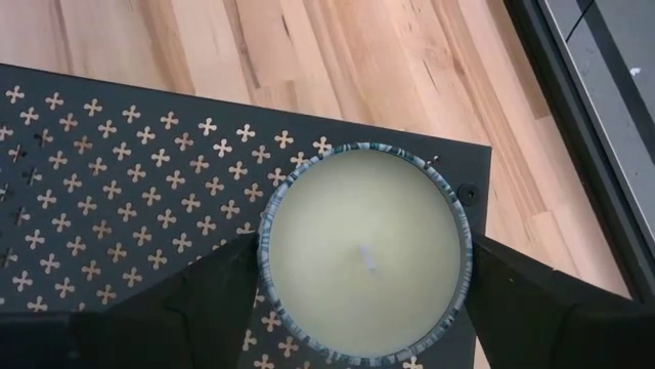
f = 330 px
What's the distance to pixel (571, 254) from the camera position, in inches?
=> 10.7 inches
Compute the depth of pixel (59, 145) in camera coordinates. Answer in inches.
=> 5.3 inches
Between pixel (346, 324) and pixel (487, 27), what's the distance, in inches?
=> 12.4 inches
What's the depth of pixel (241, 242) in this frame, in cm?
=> 9.0 centimeters
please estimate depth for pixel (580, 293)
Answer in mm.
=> 64 millimeters
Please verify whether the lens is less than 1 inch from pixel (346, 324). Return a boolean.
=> false
